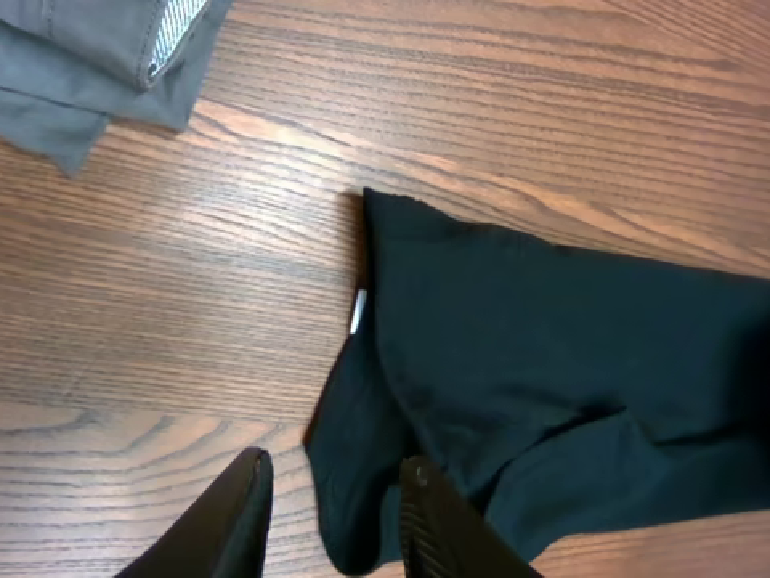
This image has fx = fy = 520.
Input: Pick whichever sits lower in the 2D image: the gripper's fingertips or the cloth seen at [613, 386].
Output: the gripper's fingertips
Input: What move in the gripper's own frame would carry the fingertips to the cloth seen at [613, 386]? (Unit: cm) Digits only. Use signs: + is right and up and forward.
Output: +18.8, -14.3, +22.0
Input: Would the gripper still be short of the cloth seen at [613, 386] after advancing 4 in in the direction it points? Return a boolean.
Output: true
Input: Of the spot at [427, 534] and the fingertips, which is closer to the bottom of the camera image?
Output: the spot at [427, 534]
